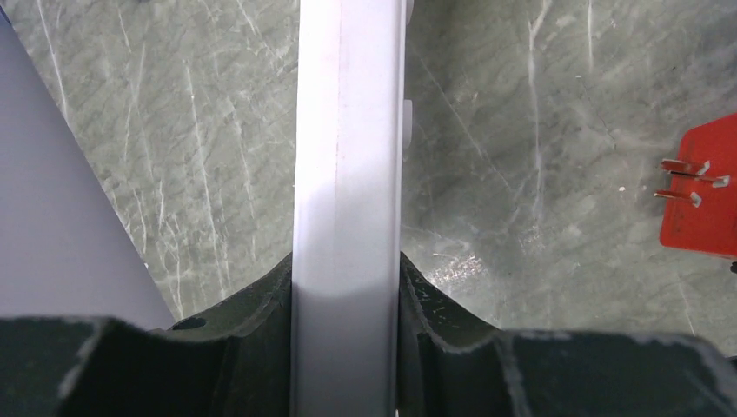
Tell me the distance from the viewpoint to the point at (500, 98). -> 21.9 centimeters.
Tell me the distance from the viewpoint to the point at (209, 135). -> 27.8 centimeters.
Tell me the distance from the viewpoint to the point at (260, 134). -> 26.7 centimeters.
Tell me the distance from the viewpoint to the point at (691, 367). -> 3.2 centimeters.
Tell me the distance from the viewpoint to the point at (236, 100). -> 26.5 centimeters.
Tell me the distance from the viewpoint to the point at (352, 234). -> 9.9 centimeters.
